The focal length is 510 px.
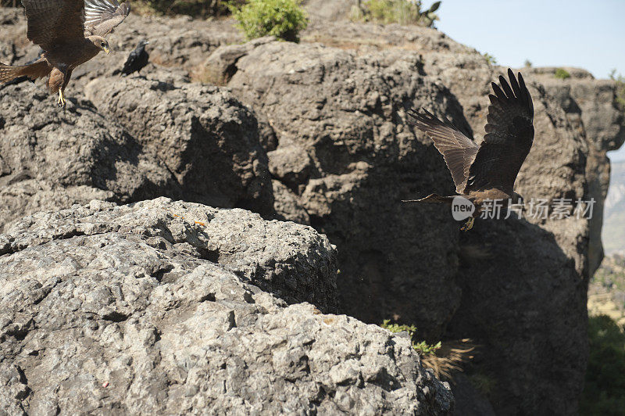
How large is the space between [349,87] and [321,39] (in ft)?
12.1

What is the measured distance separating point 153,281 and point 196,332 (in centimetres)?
51

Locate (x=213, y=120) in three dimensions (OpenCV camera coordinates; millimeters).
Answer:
(-1253, -1104, 6434)

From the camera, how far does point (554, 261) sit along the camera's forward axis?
9.84 m

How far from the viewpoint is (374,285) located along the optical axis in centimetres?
831

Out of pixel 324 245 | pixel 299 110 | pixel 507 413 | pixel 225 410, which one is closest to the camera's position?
pixel 225 410

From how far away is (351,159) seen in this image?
7922mm

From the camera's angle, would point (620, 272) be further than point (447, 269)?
Yes

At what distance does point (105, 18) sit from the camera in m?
5.80

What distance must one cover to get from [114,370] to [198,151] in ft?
14.1

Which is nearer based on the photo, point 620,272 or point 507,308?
point 507,308

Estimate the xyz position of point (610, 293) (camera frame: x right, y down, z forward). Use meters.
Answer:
(26.08, 7.49, 44.41)

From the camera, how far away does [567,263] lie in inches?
393

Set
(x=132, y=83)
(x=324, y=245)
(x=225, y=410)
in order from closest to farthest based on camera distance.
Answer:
(x=225, y=410), (x=324, y=245), (x=132, y=83)

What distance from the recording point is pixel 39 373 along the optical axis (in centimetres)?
247

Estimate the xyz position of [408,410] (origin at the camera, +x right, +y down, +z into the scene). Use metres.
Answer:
(0.46, 0.98, 2.45)

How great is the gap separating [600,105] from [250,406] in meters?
21.6

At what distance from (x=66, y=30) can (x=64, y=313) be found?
3.27 meters

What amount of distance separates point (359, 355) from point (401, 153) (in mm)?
5938

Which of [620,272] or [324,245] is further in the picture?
[620,272]

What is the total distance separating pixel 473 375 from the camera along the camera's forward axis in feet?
30.4

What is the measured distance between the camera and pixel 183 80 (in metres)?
7.74

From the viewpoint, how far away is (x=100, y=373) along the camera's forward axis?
7.96 feet
